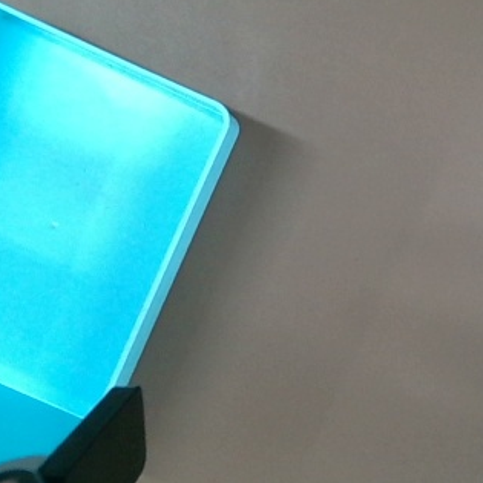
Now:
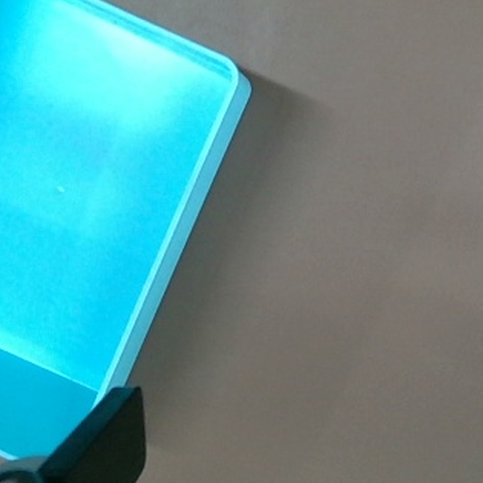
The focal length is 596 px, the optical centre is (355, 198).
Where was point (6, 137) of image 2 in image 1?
[3, 174]
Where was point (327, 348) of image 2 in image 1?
[312, 375]
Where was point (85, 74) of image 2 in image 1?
[81, 115]
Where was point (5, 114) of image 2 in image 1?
[2, 152]
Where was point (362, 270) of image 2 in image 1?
[345, 299]
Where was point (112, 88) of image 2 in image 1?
[107, 128]
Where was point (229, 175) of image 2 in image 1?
[218, 210]
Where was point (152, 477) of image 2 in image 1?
out of view
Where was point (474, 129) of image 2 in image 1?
[449, 165]
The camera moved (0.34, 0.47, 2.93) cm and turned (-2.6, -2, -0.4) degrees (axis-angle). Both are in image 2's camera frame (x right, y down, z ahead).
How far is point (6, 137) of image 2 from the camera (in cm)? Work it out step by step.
Same point in image 1: (3, 174)
Lens distortion: small
Without the rotation = (3, 174) rotated by (2.6, 2, 0.4) degrees = (30, 145)
Shift in x = 30 - 6 = 24 px
Pixels from centre = 30 - 355 = -325 px
Depth = (focal length * move right - pixels from centre * move ahead) / shift = (596 * 0.34 - (-325) * 2.93) / 24 = (202.64 - (-952.25)) / 24 = 1154.89 / 24 = 48.1 cm
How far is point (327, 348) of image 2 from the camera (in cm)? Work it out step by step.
Same point in image 1: (312, 375)
Lens distortion: small
Without the rotation = (312, 375) rotated by (2.6, 2, 0.4) degrees = (332, 345)
Shift in x = 332 - 327 = 5 px, too small to triangulate
Depth by eye ≈ 50.5 cm
